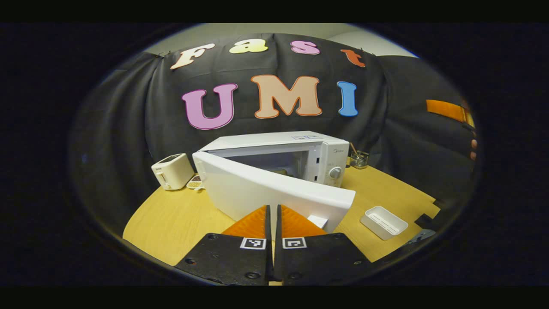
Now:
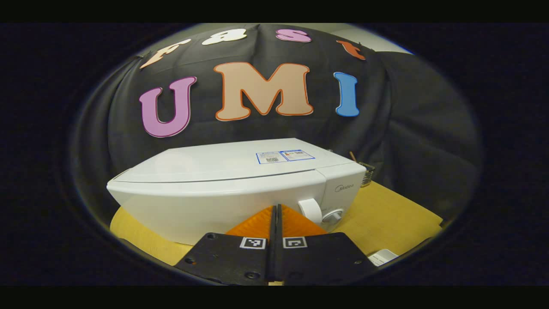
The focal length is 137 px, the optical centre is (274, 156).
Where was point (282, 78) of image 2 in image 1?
[299, 88]
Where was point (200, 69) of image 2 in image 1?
[238, 77]
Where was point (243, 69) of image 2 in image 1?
[273, 81]
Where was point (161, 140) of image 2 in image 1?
[206, 132]
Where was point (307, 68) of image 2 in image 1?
[317, 80]
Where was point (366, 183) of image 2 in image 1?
[362, 166]
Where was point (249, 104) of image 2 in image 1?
[278, 107]
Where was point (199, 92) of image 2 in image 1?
[240, 96]
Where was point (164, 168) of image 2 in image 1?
[240, 142]
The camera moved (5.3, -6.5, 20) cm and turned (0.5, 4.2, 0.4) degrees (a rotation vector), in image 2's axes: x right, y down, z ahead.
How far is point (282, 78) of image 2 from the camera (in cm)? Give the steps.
In image 1: (299, 88)
Lens distortion: too large to triangulate
Estimated depth ≈ 43.9 cm
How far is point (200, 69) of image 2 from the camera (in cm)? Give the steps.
In image 1: (238, 77)
Lens distortion: too large to triangulate
Estimated depth ≈ 35.3 cm
